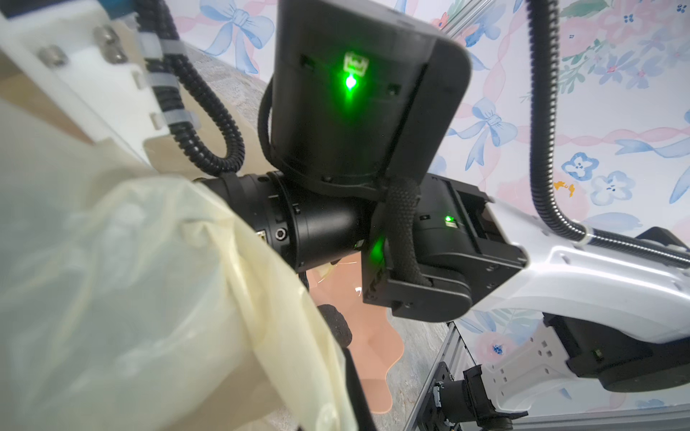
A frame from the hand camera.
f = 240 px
The green indicator lamp at (351, 80) vs pixel (397, 378): is the first one farther from the camera? Write 1 for yes and 0 for no.

0

If you stretched a string from pixel (70, 30) straight to the green indicator lamp at (351, 80), how long would it be?

roughly 7.7 cm

Is pixel (617, 289) nearer the camera than pixel (312, 72), or is it the reverse?

pixel (312, 72)

